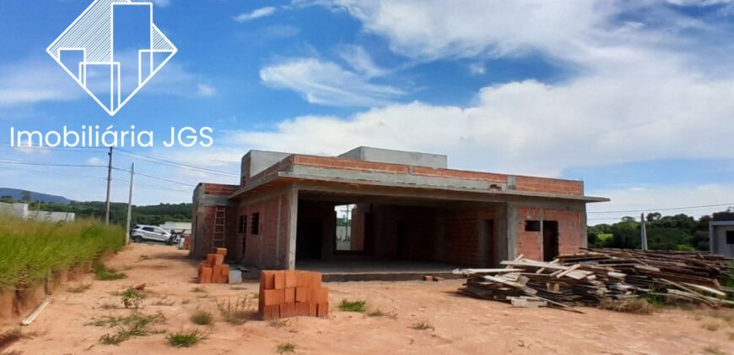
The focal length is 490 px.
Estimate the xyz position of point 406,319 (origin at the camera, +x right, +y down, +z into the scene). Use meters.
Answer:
(0.69, 2.49, 8.66)

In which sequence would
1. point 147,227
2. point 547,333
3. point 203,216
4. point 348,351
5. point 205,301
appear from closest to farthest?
point 348,351
point 547,333
point 205,301
point 203,216
point 147,227

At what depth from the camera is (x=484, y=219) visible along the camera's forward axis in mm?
18094

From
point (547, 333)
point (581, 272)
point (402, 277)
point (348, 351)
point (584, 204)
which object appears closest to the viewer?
point (348, 351)

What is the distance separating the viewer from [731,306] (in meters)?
10.9

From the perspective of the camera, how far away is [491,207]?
57.6 ft

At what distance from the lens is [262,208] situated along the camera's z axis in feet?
57.3

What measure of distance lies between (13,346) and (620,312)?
10638mm

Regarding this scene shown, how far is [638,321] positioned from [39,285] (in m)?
10.9

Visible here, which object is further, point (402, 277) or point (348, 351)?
point (402, 277)

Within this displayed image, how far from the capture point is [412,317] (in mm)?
8844

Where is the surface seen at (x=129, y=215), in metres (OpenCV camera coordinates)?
(-18.76, 2.97, 38.84)

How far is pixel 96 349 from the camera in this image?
598 cm

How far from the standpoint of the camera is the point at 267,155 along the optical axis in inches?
873

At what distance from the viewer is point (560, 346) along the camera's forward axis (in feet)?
23.3

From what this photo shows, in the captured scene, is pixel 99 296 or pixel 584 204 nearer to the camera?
pixel 99 296

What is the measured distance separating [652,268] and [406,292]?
19.7 ft

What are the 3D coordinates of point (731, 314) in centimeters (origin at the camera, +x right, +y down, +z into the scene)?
(756, 283, 1022)

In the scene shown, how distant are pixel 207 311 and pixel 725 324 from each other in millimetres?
9477

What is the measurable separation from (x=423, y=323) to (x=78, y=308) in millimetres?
6007

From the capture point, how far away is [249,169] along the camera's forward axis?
855 inches

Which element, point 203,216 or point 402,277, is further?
point 203,216

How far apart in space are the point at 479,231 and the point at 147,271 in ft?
38.1
